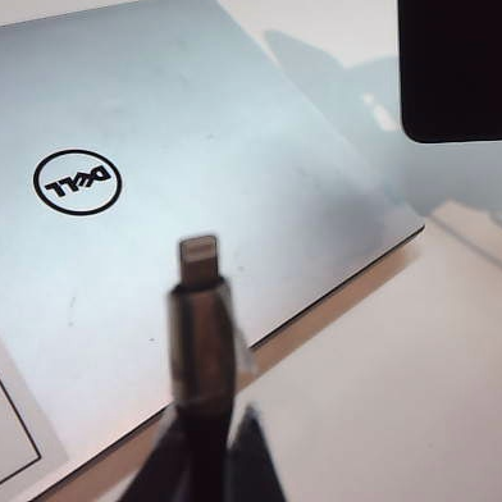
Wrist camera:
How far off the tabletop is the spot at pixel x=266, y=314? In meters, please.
0.019 m
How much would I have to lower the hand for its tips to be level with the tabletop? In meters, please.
0.159 m
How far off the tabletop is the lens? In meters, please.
0.254 m
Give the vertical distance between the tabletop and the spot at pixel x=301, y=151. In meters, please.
0.019 m
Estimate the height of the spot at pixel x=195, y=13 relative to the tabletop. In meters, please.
0.020 m
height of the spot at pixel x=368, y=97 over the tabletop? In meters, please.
0.000 m
